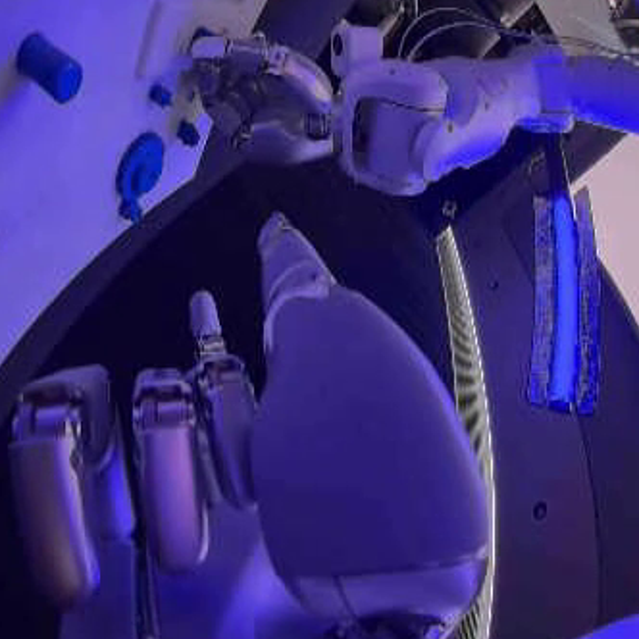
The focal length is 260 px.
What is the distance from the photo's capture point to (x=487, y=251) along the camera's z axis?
202.4 centimetres

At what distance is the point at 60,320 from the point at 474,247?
269.4cm

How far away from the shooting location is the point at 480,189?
242.6 centimetres

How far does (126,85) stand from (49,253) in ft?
0.415

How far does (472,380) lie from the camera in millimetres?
1544

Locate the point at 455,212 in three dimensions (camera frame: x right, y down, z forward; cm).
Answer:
(144.2, -90.2, 249.6)

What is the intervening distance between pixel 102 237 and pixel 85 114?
137 mm

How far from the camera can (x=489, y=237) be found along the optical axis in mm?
2079

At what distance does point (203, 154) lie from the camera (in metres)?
0.361

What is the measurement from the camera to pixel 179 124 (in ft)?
0.770

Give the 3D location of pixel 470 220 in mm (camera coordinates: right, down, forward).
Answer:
(1576, -826, 2417)

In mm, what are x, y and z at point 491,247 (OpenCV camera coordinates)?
(1520, -518, 2012)

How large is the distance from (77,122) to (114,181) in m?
0.087

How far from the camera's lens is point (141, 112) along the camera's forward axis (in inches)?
6.48

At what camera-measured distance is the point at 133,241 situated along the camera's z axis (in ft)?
1.002

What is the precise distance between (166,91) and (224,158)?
1.043 feet

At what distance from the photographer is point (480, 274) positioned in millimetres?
1980
